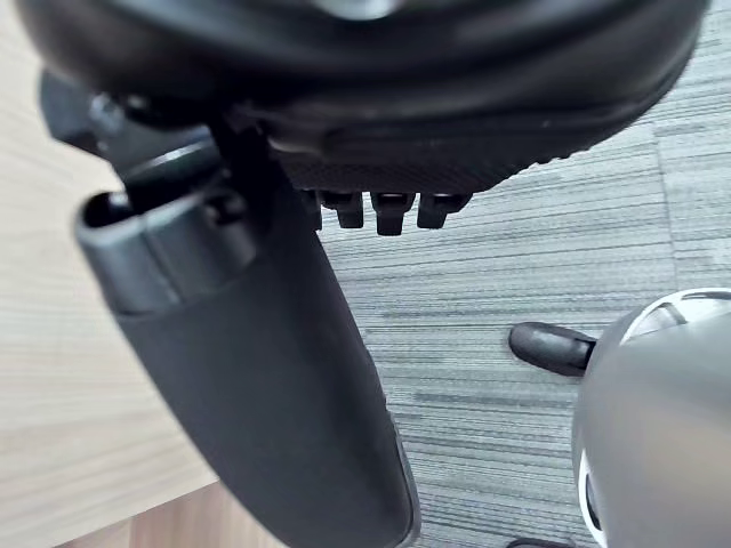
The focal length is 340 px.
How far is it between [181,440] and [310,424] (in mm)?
418

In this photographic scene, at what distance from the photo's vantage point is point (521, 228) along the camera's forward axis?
1.974ft

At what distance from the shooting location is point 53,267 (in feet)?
0.954

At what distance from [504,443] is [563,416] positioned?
0.100 m

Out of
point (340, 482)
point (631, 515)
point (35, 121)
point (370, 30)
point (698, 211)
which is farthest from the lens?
point (698, 211)

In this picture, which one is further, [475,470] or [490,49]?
[475,470]

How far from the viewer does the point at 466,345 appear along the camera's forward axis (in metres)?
0.600

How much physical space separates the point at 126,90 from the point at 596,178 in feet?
2.222

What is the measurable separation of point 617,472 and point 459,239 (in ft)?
1.697

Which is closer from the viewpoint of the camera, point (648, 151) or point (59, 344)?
point (59, 344)

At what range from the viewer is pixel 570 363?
1.679 ft

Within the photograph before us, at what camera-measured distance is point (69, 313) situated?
30.0 cm

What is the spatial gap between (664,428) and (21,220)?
431mm

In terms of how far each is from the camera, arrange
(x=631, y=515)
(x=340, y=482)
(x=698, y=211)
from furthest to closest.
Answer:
(x=698, y=211) > (x=631, y=515) > (x=340, y=482)

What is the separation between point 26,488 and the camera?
266 millimetres

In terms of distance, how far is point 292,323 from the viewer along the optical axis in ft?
0.210

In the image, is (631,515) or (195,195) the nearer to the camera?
(195,195)

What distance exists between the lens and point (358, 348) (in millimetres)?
83

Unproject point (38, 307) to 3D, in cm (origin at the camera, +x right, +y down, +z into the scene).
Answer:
(-27.1, 2.7, 28.0)

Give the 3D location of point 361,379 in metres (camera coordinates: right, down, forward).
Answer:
(-0.002, 0.025, 0.083)

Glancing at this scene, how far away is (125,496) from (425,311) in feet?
1.571

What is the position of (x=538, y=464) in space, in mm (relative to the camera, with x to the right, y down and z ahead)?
(257, 291, 530)

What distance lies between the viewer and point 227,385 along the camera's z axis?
0.062 m
